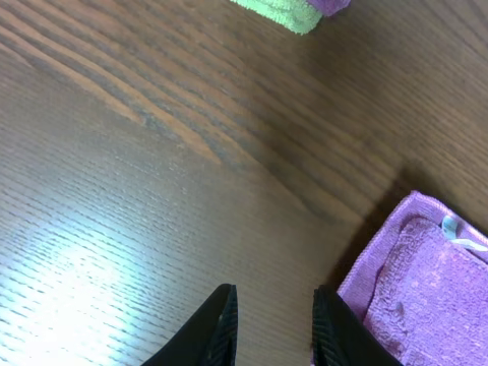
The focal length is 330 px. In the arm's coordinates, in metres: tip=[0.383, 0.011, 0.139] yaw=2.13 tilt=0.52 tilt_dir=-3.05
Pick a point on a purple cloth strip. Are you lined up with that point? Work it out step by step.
Purple cloth strip: at (435, 295)
Going straight down, the gripper lands at: (218, 229)
Offset right in the picture ≈ 0.167 m
Offset up in the picture ≈ -0.053 m
Picture right, in the arm's axes = (cos(yaw), sin(yaw)) = (cos(2.13), sin(2.13)) = (-0.531, 0.848)
Picture up, in the arm's axes = (-sin(yaw), cos(yaw)) = (-0.848, -0.531)
Move = offset right × picture right + offset up × picture up = 0.167 × (-0.531, 0.848) + (-0.053) × (-0.848, -0.531) = (-0.044, 0.170) m
Target = tip + move = (0.383, 0.011) + (-0.044, 0.170) = (0.339, 0.181) m
Length of the move = √((-0.044)² + 0.170²) = 0.176 m
Lined up (within 0.02 m)? 0.176 ≥ 0.02, so no
